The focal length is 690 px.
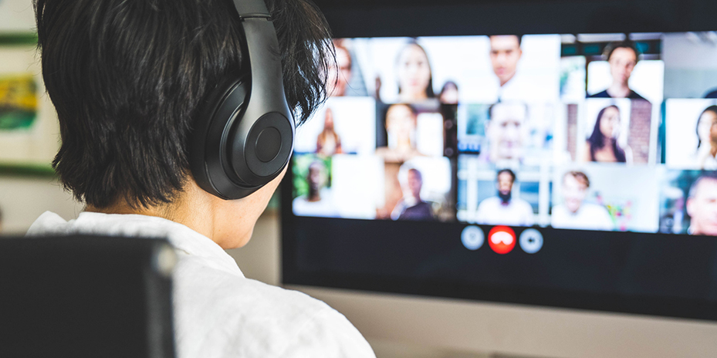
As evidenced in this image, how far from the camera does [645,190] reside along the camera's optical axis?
3.18ft

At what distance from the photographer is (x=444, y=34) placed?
1.07 meters

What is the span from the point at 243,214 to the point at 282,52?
0.15 m

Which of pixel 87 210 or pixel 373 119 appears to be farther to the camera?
pixel 373 119

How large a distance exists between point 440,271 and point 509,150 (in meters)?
0.23

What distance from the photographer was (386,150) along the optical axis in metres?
1.12

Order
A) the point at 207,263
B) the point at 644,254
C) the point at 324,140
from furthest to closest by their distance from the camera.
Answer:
the point at 324,140, the point at 644,254, the point at 207,263

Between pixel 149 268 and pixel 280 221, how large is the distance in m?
0.98

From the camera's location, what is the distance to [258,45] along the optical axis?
52cm

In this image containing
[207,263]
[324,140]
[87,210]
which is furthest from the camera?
[324,140]

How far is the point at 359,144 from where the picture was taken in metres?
1.14

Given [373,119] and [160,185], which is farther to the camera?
[373,119]

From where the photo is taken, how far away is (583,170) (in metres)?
1.00

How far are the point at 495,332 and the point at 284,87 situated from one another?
2.08 ft

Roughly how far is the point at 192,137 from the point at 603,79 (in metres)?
0.66

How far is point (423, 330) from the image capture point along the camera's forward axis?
1.12 m

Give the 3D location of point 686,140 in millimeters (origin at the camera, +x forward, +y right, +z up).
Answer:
(937, 451, 53)

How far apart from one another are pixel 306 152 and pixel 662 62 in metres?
0.57

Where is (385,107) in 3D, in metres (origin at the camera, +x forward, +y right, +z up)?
(1.11, 0.04, 0.11)

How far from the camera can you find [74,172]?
0.57 m

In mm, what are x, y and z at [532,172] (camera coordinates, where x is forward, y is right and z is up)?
(1030, 261, 10)

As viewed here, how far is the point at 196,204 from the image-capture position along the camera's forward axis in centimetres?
58

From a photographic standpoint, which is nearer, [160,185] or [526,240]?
[160,185]
